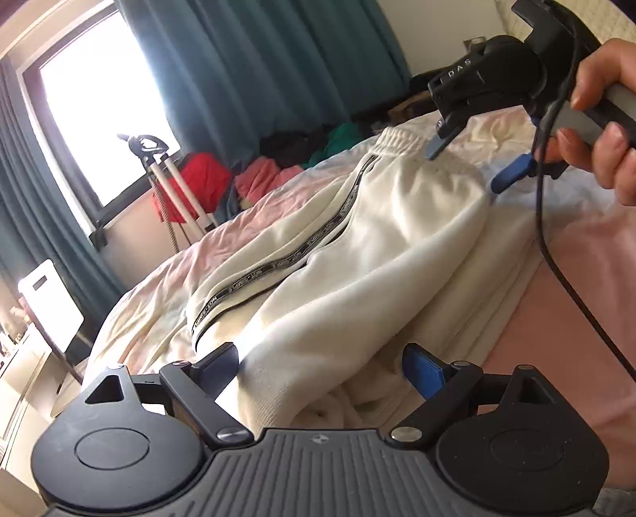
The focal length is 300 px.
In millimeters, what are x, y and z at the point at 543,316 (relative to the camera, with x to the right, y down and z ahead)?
(149, 27, 156)

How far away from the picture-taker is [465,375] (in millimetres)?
86

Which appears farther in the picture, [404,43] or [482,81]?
[404,43]

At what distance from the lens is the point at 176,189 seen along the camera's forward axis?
1179 millimetres

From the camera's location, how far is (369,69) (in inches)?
63.08

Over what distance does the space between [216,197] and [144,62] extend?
964 millimetres

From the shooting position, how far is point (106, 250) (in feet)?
4.649

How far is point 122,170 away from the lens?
1406 mm

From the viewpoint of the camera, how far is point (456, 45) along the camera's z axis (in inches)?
50.92

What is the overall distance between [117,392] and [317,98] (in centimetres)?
183.2

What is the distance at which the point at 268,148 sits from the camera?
1499mm

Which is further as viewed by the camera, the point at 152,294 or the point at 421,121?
the point at 421,121

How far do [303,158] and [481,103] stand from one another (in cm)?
128.1

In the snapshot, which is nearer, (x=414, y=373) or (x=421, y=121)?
(x=414, y=373)

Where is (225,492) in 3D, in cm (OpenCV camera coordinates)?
(-1.7, 3.9, 4.2)

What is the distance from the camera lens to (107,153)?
133.1cm

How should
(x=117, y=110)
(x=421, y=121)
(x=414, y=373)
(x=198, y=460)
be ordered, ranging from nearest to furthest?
(x=198, y=460), (x=414, y=373), (x=421, y=121), (x=117, y=110)

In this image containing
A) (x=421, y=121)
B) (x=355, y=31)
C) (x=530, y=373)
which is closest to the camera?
(x=530, y=373)

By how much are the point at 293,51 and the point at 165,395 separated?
1909mm

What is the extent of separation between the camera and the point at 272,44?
52.03 inches

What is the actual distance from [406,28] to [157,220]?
2.093 m

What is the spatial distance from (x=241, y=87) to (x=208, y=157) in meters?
0.559

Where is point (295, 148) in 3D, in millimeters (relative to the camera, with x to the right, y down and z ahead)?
(-117, -613, 1346)
